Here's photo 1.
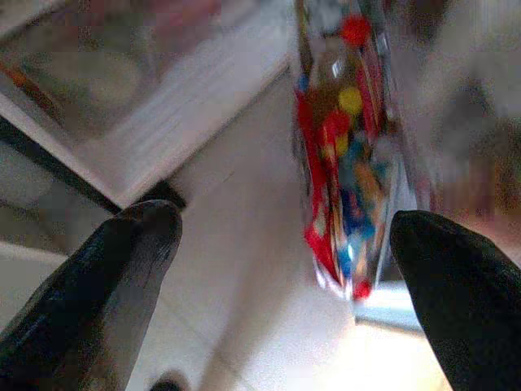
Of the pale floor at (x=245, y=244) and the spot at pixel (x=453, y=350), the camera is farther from the pale floor at (x=245, y=244).
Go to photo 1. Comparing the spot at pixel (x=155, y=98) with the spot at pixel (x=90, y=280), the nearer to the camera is the spot at pixel (x=90, y=280).
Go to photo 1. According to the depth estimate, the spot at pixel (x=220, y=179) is 69.4 centimetres from the camera.
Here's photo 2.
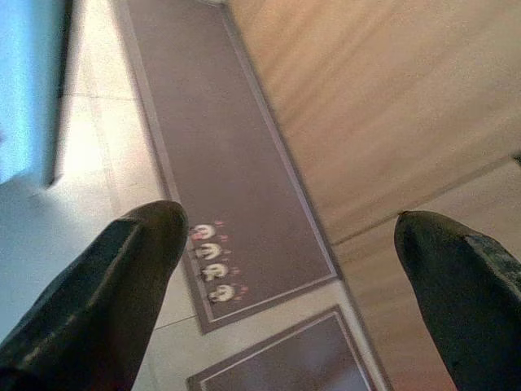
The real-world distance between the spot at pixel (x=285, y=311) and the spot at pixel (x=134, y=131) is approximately 61.0 centimetres.
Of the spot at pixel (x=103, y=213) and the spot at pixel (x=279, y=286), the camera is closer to the spot at pixel (x=103, y=213).
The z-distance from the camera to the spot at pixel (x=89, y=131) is 80.0 centimetres.
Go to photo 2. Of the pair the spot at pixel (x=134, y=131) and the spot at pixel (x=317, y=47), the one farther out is the spot at pixel (x=317, y=47).
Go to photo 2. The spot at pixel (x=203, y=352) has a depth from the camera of 70.7 centimetres.
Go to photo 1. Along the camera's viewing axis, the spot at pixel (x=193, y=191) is 68.4 centimetres out.
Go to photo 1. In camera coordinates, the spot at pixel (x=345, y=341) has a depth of 62.2 centimetres.
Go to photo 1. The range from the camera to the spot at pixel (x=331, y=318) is 63.2 centimetres.
